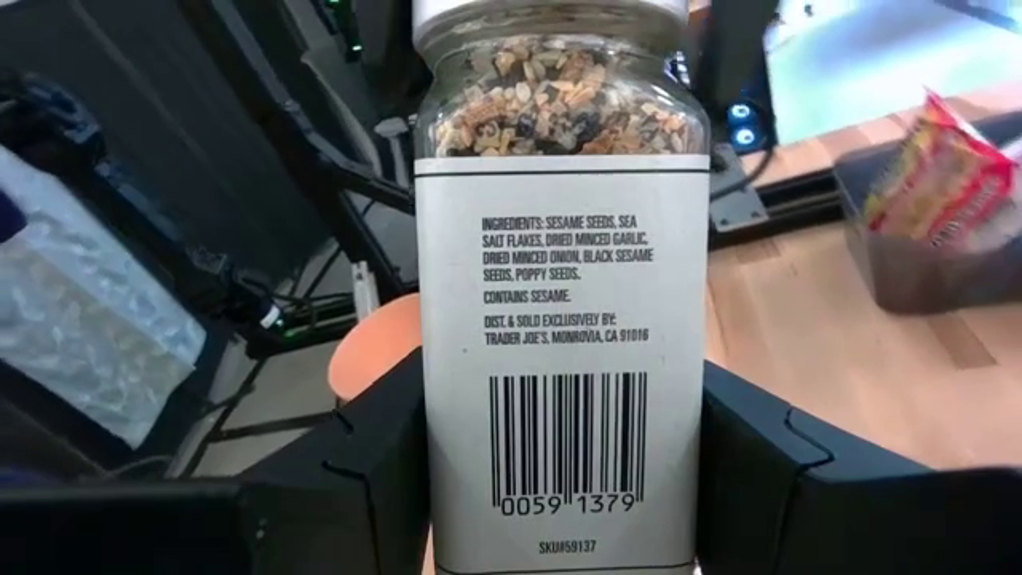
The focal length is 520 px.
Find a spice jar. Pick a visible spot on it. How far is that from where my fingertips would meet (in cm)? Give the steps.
Where the fingertips would meet: at (558, 372), depth ≈ 10.9 cm
Spice jar: at (562, 130), depth ≈ 7.1 cm
Ahead = object depth - fingertip depth = 7.1 - 10.9 = -3.8 cm
Right of the fingertips ≈ -0.3 cm
Down from the fingertips ≈ -3.9 cm
Straight-line distance = √(ahead² + right² + down²) = √((-3.8)² + (-0.3)² + (-3.9)²) = 5.5 cm
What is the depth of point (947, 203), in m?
0.360
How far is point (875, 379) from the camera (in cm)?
37.2
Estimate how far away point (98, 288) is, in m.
2.137
